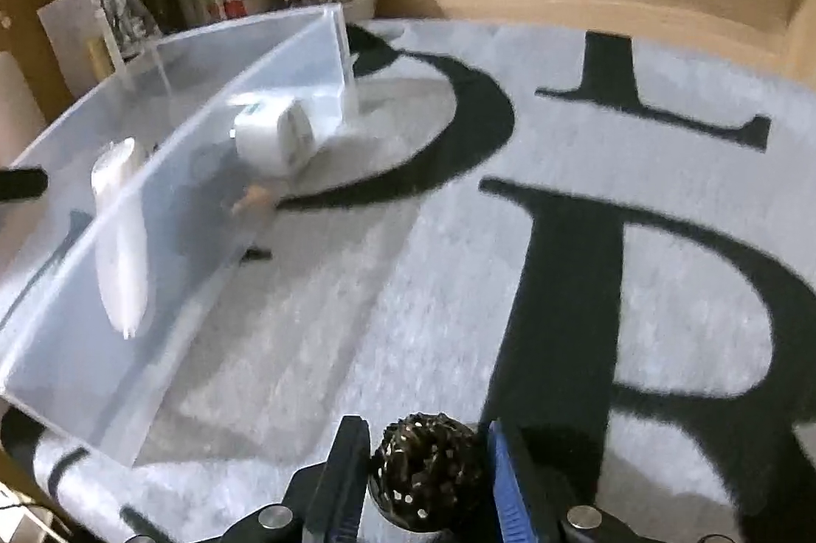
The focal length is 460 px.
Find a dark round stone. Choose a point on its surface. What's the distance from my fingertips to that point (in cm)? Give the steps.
Where the fingertips would meet: at (428, 447), depth ~ 12.9 cm
Dark round stone: at (430, 476), depth ~ 11.1 cm
Ahead = object depth - fingertip depth = 11.1 - 12.9 = -1.8 cm
Right of the fingertips ~ 0.0 cm
Down from the fingertips ~ 0.3 cm
Total distance = sqrt(ahead**2 + right**2 + down**2) = sqrt((-1.8)**2 + 0.0**2 + 0.3**2) = 1.8 cm
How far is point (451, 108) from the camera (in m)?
0.267
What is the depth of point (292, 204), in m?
0.223
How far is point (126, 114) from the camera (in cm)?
25.1
